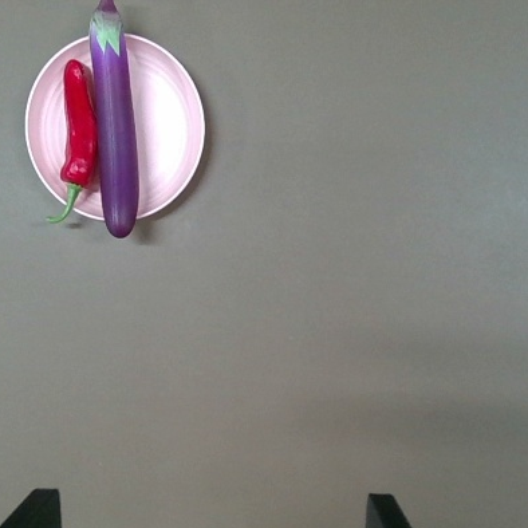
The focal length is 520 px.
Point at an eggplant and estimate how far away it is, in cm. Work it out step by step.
Pixel: (113, 87)
Edges: (96, 120), (133, 117)
Span in the image = sqrt((133 - 96)^2 + (120 - 117)^2) = 37 px
True span ≈ 3.8 cm
Depth = focal length * true span / span in the image = 520 * 3.8 / 37 = 53.4 cm
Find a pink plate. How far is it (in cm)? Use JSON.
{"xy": [166, 101], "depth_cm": 57.3}
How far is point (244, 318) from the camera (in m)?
0.611
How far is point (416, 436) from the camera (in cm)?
62.3
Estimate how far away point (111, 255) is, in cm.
60.6
